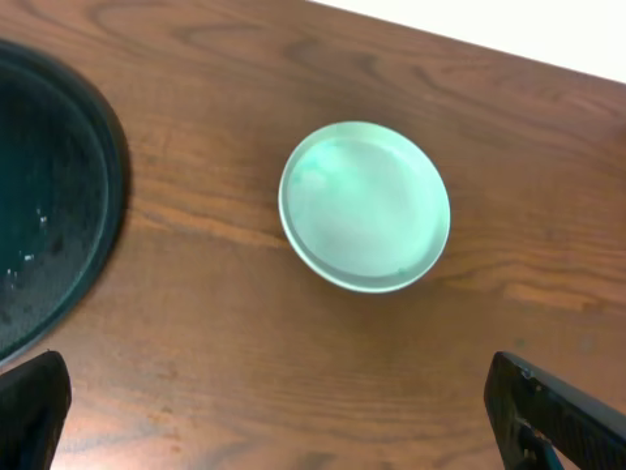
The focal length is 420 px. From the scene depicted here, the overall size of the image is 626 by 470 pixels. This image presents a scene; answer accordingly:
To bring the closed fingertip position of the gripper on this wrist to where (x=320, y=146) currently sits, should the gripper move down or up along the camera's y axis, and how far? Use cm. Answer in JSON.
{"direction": "up", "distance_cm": 13.2}

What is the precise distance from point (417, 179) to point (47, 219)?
390mm

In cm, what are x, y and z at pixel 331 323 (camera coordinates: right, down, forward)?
(1.8, 8.8, 42.7)

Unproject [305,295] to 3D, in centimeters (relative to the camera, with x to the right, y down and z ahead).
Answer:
(-0.8, 6.1, 43.0)

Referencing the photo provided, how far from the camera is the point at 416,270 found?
452 millimetres

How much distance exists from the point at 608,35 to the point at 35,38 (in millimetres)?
706

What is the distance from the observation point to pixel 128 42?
477 mm

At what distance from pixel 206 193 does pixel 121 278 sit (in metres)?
0.122

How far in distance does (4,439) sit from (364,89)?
20.74 inches

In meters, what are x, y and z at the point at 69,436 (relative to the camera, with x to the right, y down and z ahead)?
(-0.206, 0.171, 0.338)

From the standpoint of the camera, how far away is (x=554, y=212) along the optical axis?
0.541m

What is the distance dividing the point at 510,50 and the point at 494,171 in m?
0.201

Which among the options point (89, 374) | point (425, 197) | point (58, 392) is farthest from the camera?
point (425, 197)

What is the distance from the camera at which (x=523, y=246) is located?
0.514m

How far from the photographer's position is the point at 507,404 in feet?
0.301

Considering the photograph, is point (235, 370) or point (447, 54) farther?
point (447, 54)

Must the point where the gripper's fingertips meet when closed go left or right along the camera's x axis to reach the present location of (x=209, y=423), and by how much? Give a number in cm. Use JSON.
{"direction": "left", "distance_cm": 8.3}

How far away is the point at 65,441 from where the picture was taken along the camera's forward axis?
336mm

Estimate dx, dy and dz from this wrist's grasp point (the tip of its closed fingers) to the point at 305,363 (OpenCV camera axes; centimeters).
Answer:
(0.2, 8.9, 31.3)

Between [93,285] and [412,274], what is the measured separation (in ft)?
1.038

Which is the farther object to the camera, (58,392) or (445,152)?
(445,152)

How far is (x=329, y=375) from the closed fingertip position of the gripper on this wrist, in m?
0.332

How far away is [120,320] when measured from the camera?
1.241 ft

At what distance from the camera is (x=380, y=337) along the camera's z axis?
1.426 ft

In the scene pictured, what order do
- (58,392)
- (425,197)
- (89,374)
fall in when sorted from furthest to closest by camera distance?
(425,197), (89,374), (58,392)

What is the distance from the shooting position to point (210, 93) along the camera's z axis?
1.577ft

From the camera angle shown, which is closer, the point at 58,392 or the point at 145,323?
the point at 58,392
